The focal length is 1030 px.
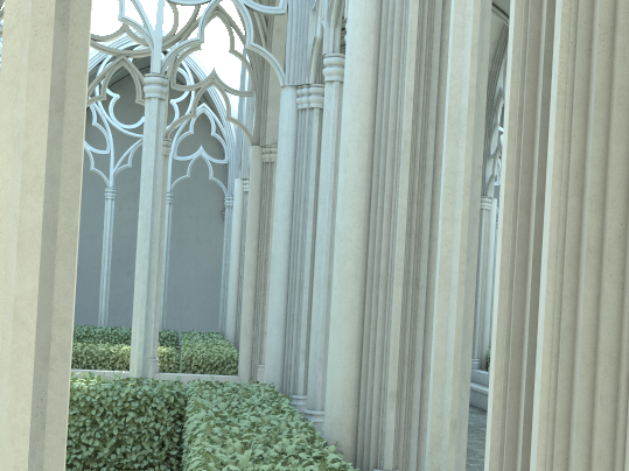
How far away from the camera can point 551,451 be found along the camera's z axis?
106 inches

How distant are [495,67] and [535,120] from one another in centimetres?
1772

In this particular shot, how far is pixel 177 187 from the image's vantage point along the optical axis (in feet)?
92.5

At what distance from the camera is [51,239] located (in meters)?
2.53

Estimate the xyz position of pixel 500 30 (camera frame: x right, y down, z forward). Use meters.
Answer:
(3.57, -3.93, 19.95)

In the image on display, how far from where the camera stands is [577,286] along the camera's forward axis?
2702 millimetres

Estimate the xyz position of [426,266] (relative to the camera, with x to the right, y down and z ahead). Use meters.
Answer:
(0.71, 0.20, 6.52)

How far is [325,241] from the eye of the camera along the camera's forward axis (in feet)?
31.1

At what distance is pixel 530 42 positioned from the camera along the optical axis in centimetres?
315

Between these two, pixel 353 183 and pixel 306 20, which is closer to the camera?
pixel 353 183

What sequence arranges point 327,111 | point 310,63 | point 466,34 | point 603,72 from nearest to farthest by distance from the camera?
point 603,72 → point 466,34 → point 327,111 → point 310,63

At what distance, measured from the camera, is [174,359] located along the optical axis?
1576cm

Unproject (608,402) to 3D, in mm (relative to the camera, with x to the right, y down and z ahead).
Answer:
(761, 433, 2622)

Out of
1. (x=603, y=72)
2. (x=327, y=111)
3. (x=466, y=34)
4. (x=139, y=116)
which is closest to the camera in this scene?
(x=603, y=72)

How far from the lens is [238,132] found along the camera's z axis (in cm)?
2355

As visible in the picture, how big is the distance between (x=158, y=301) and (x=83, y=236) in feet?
42.4

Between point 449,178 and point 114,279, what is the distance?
2372 centimetres

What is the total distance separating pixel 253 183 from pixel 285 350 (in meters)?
5.17

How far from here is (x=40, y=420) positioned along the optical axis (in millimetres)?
2501

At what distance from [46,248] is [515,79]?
1.50 metres

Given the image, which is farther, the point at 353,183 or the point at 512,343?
the point at 353,183

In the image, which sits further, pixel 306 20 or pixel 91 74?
pixel 91 74

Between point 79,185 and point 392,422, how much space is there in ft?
13.1
